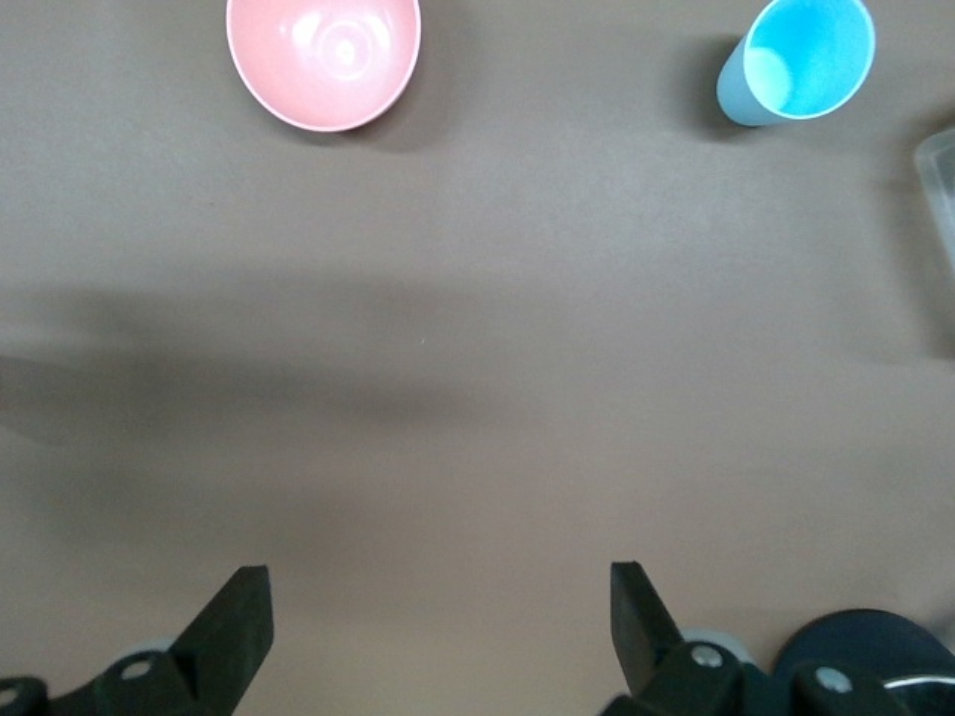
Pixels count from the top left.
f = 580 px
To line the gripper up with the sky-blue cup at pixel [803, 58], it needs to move 241 mm right.
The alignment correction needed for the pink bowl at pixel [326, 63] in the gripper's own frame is 103 mm left and 251 mm up.
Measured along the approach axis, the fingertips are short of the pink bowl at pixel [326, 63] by 301 mm.
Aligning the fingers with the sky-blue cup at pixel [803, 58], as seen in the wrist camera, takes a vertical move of 243 mm up.
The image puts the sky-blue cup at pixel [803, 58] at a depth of 404 mm.
